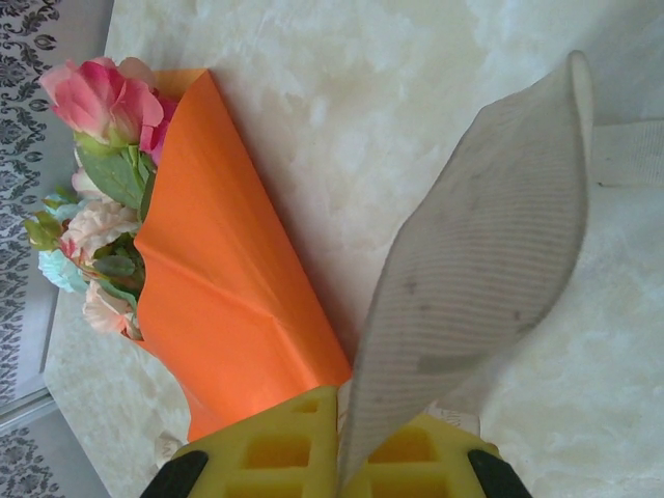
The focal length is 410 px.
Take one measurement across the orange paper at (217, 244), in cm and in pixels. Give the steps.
Real span ≈ 9.5 cm
Edges: (146, 278), (276, 216)
Apparent span = √((276 - 146)² + (278 - 216)²) = 144 px
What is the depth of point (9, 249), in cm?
46.3
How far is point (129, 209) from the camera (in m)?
0.320
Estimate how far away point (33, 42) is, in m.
0.317
